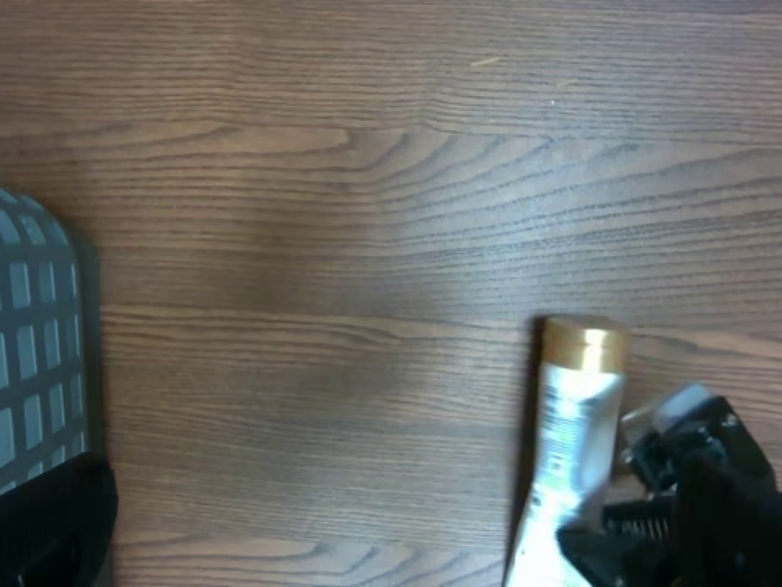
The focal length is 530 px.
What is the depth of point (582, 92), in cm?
34.5
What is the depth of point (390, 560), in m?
0.38
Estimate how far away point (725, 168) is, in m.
0.34
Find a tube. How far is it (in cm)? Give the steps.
Position in the image: (585, 339)
Edges: (537, 449), (611, 461)
Apparent size = sqrt((611 - 537)^2 + (461 - 449)^2) = 75 px
Physical size ≈ 4.6 cm
Distance from the camera = focal length * physical size / apparent size = 530 * 4.6 / 75 = 32.5 cm
